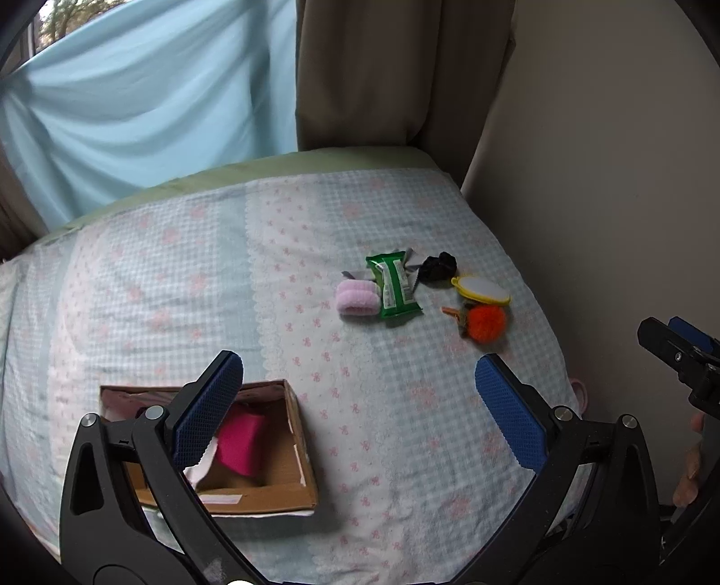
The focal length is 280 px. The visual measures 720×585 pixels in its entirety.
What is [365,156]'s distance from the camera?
720 millimetres

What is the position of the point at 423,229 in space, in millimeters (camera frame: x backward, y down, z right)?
(-583, -101, 135)

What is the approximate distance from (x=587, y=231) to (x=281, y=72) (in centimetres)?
94.6

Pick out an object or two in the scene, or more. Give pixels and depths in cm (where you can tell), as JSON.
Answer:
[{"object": "white cloth", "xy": [197, 470]}, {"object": "green packet", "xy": [393, 288], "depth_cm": 45.3}, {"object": "pink roll", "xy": [357, 303], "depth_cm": 44.0}, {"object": "orange pom-pom", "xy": [486, 323], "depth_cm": 41.8}, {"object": "cardboard box", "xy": [269, 497], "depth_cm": 25.0}, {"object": "magenta pouch", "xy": [238, 443], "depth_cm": 29.6}]

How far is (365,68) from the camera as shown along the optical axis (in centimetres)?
54.2

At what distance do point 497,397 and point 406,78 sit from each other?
2.398ft

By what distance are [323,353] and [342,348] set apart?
0.030 meters

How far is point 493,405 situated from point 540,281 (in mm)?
717

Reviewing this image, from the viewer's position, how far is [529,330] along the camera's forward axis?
46.5 centimetres

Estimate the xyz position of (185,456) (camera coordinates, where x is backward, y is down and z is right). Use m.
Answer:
(-0.061, 0.058, -0.056)

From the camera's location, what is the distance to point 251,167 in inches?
26.15

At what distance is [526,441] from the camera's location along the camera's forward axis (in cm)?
6.5

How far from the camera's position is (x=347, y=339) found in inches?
17.49

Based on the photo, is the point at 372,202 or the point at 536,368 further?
the point at 372,202

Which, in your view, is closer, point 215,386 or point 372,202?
point 215,386

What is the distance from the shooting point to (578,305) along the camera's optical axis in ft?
1.741

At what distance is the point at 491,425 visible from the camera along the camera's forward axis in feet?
1.206

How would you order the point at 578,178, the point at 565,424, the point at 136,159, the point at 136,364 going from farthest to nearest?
the point at 136,159 > the point at 578,178 > the point at 136,364 > the point at 565,424
